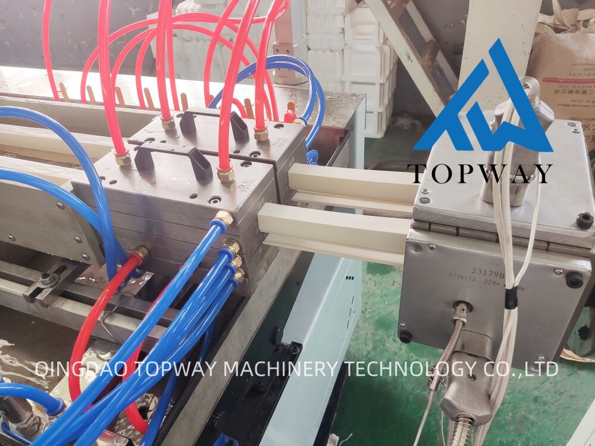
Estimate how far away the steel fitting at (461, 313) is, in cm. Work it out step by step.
Edge pixels: (463, 301), (463, 326)
Actual size ~ 2.5 cm
Size in the image = 326 - 301 = 25 px
Focal length ~ 430 px
Distance = focal length * actual size / size in the image = 430 * 2.5 / 25 = 43.0 cm
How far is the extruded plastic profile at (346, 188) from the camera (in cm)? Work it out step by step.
Edge pixels: (288, 184), (416, 195)
Actual size ~ 18.6 cm
Size in the image = sqrt((416 - 288)**2 + (195 - 184)**2) = 128 px
Distance = focal length * actual size / size in the image = 430 * 18.6 / 128 = 62.5 cm
